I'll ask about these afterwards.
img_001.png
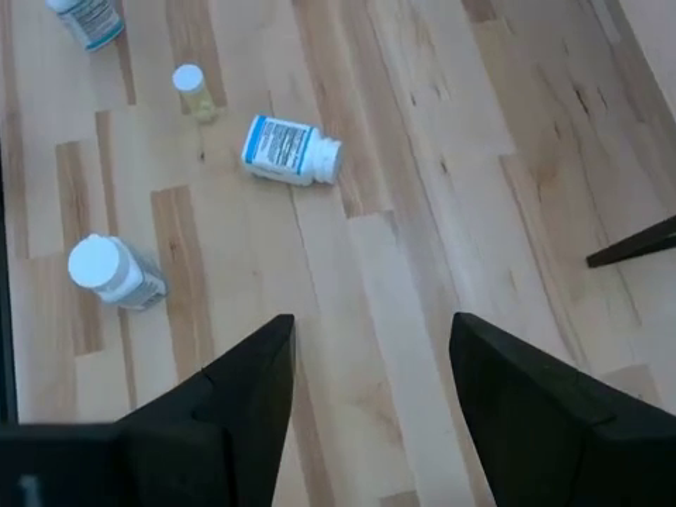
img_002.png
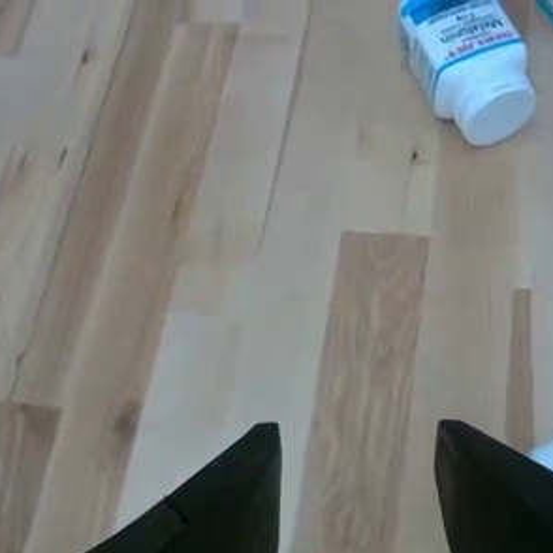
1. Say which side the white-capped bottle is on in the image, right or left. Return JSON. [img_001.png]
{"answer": "left"}
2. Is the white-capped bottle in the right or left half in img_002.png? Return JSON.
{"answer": "right"}
